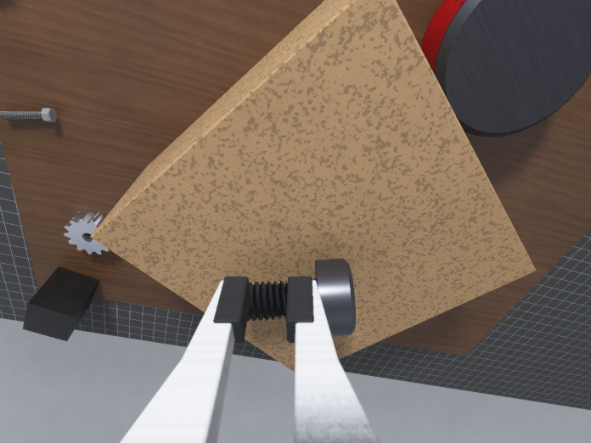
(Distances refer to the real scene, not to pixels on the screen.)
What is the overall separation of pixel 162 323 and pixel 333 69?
0.31m

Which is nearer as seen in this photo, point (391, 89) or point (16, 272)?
point (391, 89)

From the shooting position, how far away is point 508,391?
43.1cm

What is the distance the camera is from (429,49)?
0.18 m

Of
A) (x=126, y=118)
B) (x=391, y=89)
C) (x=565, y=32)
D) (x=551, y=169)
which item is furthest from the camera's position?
(x=551, y=169)

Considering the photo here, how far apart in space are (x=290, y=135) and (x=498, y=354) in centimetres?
39.1

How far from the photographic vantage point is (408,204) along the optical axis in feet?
0.51

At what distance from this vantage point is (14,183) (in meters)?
0.24

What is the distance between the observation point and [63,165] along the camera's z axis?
0.23 metres

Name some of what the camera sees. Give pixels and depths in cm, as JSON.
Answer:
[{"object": "block", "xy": [59, 304], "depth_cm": 26.5}, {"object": "can", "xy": [513, 54], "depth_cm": 16.3}, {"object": "gear", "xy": [83, 232], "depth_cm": 25.0}, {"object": "bolt", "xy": [330, 292], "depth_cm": 14.7}, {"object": "box", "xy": [326, 183], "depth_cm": 14.9}]

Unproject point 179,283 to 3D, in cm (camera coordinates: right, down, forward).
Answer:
(-6.6, 3.5, 18.5)

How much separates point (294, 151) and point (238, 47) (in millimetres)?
94

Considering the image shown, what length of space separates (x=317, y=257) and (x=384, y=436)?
8.806ft

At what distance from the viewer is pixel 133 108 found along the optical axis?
20.9 centimetres

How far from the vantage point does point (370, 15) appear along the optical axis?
0.11 m

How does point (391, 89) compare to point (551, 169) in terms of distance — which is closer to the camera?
point (391, 89)

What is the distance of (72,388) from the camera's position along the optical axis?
1871 millimetres

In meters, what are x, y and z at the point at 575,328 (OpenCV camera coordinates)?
(0.305, 0.117, 0.354)
